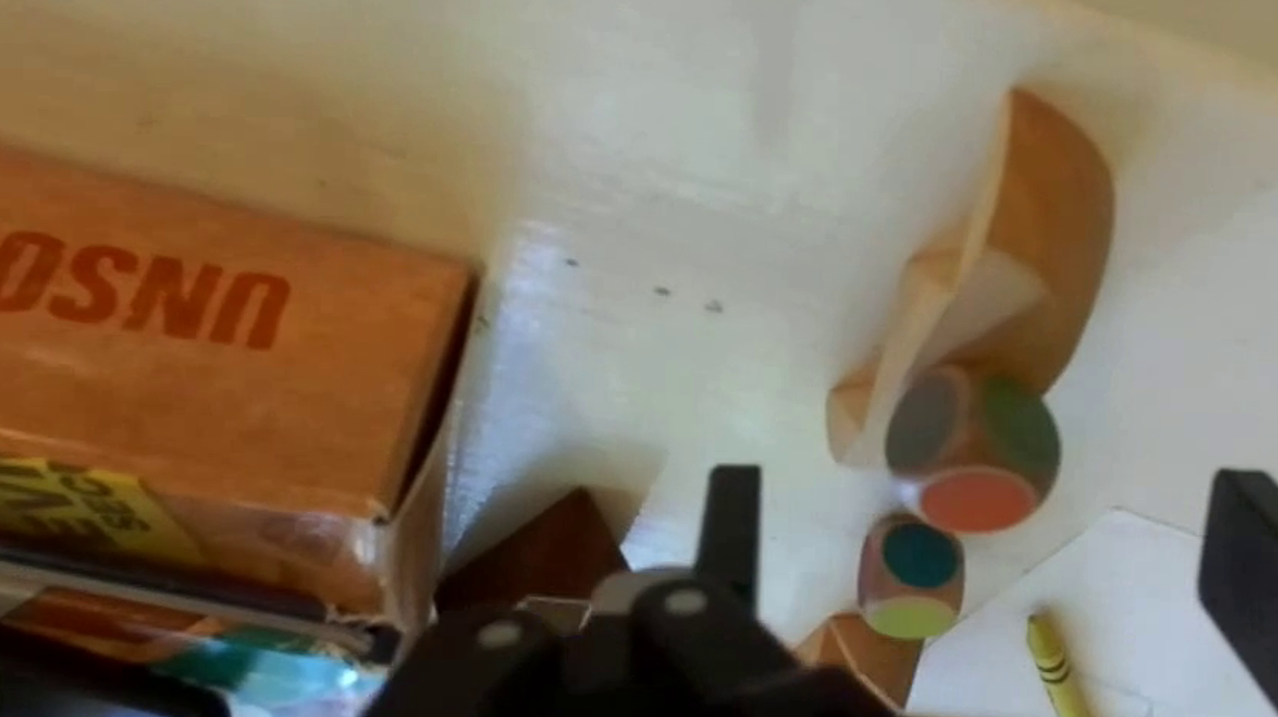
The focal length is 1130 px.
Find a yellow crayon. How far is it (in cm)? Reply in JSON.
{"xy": [1042, 634], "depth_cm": 27.0}
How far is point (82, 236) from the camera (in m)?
0.166
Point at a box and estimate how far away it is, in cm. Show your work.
Pixel: (116, 367)
Opposite edges: (58, 543), (140, 184)
Apparent size = √((140 − 58)² + (543 − 184)²) = 368 px
Physical size ≈ 5.5 cm
Distance from the camera = focal length × physical size ÷ apparent size = 1130 × 5.5 ÷ 368 = 16.9 cm
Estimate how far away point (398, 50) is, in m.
0.158
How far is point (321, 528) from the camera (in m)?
0.157
